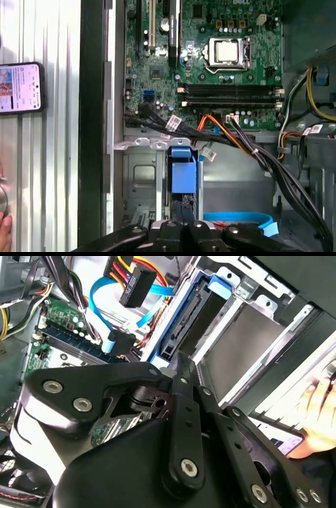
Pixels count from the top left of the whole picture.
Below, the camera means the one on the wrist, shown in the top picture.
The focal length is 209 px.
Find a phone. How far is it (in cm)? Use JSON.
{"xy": [18, 86], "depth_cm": 32.5}
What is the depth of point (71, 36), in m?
0.341
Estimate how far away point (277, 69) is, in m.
0.323
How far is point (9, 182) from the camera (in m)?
0.335
